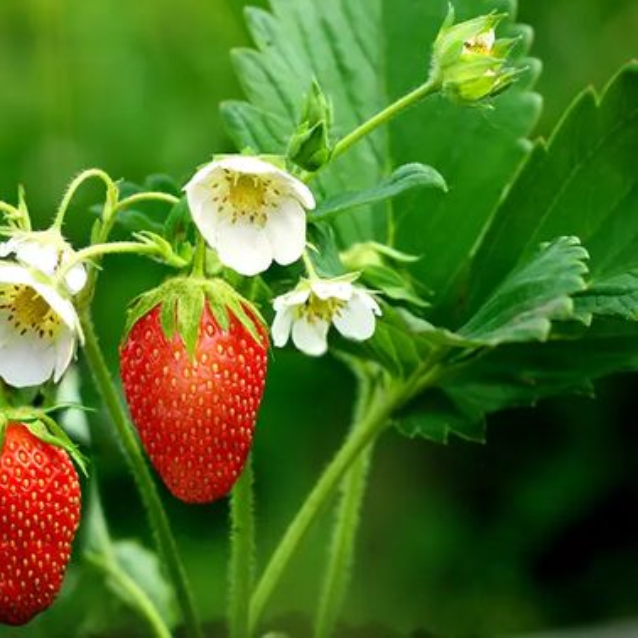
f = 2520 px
At its longest, the strawberry at column 194, row 383 measures roughly four centimetres.
The green leaf at column 373, row 68 and the strawberry at column 194, row 383 differ in depth, and the closer of them is the strawberry.
The direct distance between the green leaf at column 373, row 68 and the strawberry at column 194, row 383 works out to twelve centimetres.
